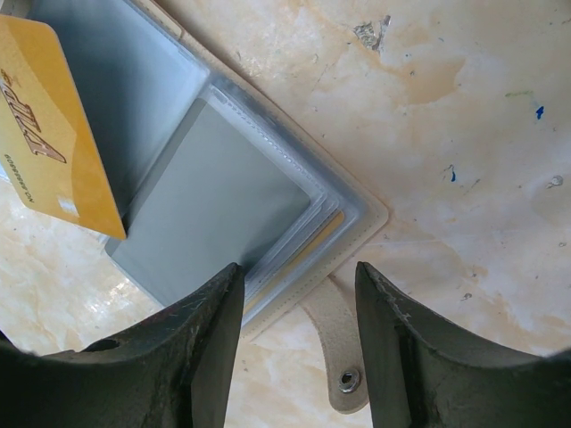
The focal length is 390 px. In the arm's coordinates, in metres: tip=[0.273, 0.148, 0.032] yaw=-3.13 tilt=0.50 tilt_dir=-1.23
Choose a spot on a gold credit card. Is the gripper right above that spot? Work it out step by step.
Gold credit card: at (27, 111)
Where the gripper would land: (299, 269)
Error right in the image ≈ -0.091 m
Error up in the image ≈ 0.059 m
Image right, in the arm's axes = (cos(yaw), sin(yaw)) = (cos(-3.13), sin(-3.13)) = (-1.000, -0.012)
Image up, in the arm's axes = (-sin(yaw), cos(yaw)) = (0.012, -1.000)
Move = error right * image right + error up * image up = -0.091 * (-1.000, -0.012) + 0.059 * (0.012, -1.000) = (0.092, -0.058) m
New position = tip + move = (0.273, 0.148) + (0.092, -0.058) = (0.365, 0.090) m
Distance to move = sqrt(0.092^2 + (-0.058)^2) = 0.109 m
Lined up (within 0.02 m)? 0.109 >= 0.02, so no
